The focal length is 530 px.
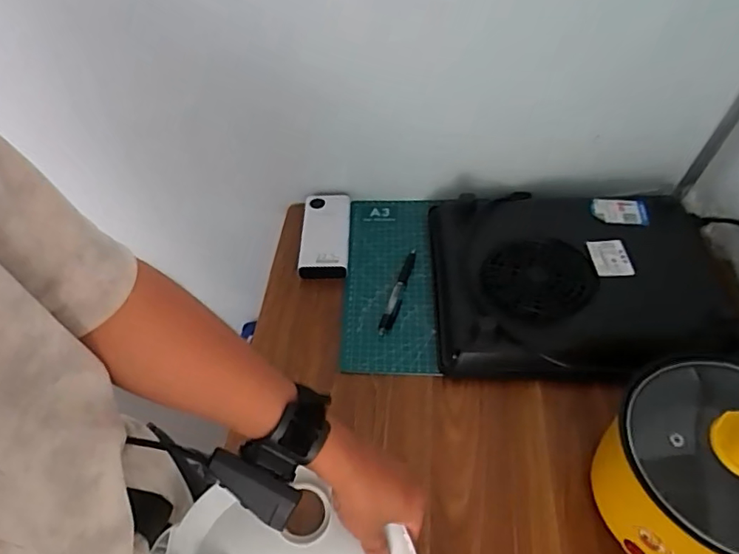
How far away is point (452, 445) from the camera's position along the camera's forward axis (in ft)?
1.914

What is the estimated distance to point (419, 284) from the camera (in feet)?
2.375

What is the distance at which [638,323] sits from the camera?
599mm

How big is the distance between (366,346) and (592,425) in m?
0.260

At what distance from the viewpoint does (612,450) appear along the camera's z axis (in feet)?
1.710

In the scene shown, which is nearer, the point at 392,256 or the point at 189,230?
the point at 392,256

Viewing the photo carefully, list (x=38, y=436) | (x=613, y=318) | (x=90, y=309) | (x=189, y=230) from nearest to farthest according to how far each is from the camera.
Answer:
(x=38, y=436) < (x=90, y=309) < (x=613, y=318) < (x=189, y=230)

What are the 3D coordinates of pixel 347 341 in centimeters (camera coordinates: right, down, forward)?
(-2.8, 8.1, 66.8)

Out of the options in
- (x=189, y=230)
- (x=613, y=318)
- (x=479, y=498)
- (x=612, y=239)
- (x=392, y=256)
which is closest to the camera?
(x=479, y=498)

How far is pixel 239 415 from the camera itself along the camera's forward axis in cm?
35.7

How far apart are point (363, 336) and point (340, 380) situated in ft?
0.216

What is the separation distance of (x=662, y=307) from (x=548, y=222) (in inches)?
6.81

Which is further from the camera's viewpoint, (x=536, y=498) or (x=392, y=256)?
(x=392, y=256)

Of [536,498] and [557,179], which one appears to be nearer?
[536,498]

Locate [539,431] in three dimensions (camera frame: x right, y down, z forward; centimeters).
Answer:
(18.3, 16.7, 59.4)

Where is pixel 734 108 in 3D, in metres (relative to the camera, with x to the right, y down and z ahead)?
(0.423, -0.197, 0.658)

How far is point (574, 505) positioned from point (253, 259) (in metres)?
0.626

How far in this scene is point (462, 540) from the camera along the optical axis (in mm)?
523

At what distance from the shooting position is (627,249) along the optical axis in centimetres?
68.1

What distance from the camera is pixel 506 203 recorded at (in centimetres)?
74.3

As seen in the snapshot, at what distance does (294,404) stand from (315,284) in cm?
40.1

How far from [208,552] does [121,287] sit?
25.4 centimetres

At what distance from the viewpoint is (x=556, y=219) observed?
2.339 feet
